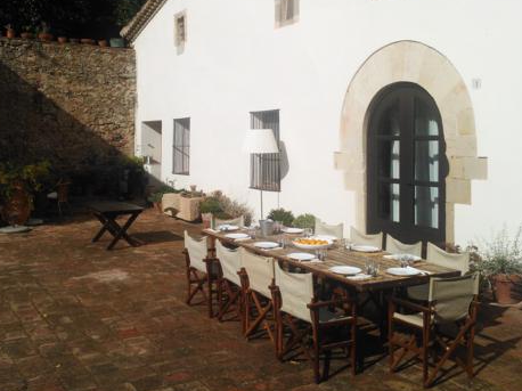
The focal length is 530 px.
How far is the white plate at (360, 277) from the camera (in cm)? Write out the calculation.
Endpoints: (346, 277), (372, 277)
Real span ≈ 19.2 cm
Span in pixels = 372 − 346 = 26 px
Distance = focal length × real span / span in pixels = 530 × 19.2 / 26 = 391.4 cm
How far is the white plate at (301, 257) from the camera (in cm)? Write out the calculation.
Endpoints: (286, 256), (315, 256)
Real span ≈ 25.2 cm
Span in pixels = 315 − 286 = 29 px
Distance = focal length × real span / span in pixels = 530 × 25.2 / 29 = 460.6 cm
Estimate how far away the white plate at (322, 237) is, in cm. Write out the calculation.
Endpoints: (309, 236), (338, 238)
Real span ≈ 29.8 cm
Span in pixels = √((338 − 309)² + (238 − 236)²) = 29 px
Distance = focal length × real span / span in pixels = 530 × 29.8 / 29 = 544.6 cm
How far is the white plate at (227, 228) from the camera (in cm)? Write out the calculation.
Endpoints: (216, 227), (239, 227)
Real span ≈ 26.6 cm
Span in pixels = 239 − 216 = 23 px
Distance = focal length × real span / span in pixels = 530 × 26.6 / 23 = 613.0 cm
